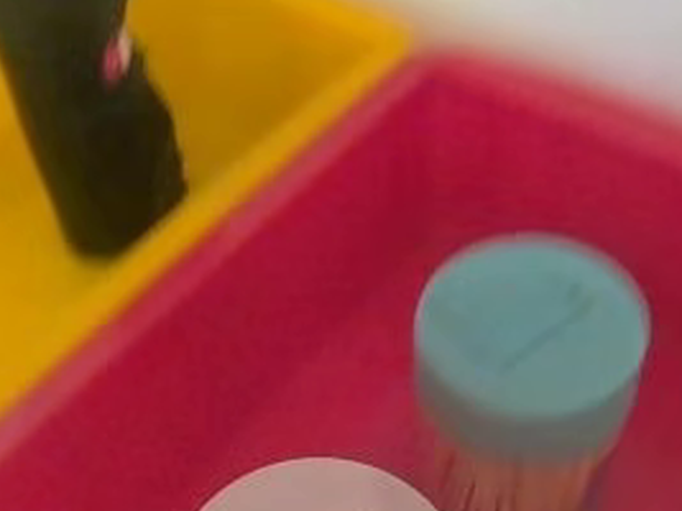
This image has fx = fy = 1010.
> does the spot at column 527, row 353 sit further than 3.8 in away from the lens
yes
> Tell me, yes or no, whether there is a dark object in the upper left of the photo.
yes
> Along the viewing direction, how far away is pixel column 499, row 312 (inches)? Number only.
8.6
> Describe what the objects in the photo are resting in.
brightly coloured trays or bins
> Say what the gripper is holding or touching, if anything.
nothing that can be seen
